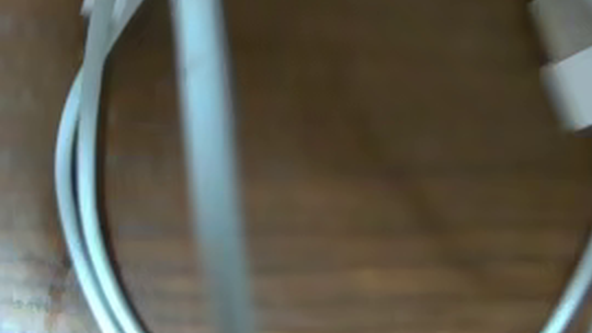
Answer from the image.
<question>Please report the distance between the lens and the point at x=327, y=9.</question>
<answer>13.4 cm</answer>
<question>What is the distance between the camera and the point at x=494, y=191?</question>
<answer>14.5 cm</answer>
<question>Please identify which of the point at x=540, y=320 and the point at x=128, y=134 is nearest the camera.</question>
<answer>the point at x=128, y=134</answer>
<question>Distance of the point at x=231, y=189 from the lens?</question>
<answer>13.5 cm</answer>
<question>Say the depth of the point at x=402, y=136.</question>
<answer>14.0 cm</answer>
